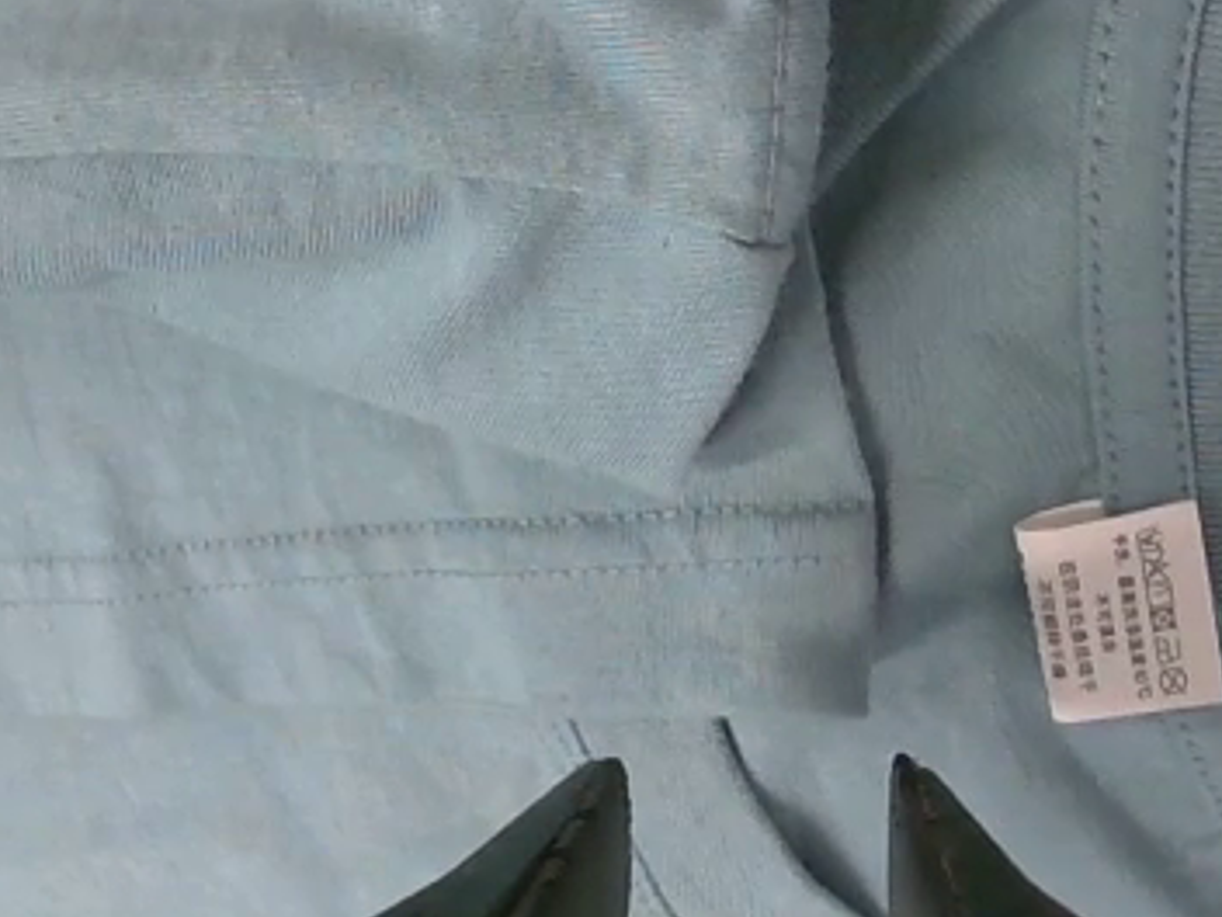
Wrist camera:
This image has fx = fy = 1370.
Compared to the label, does the cloth at (407, 317) lie to the left or the right in this wrist-camera image?
Answer:
left
In this gripper camera view, is the label too wide to fit between fingers that open to 5 cm?
Answer:
no
To put the label at the cloth at (407, 317), which way in the frame must it move? Answer with up or down.
Answer:
up
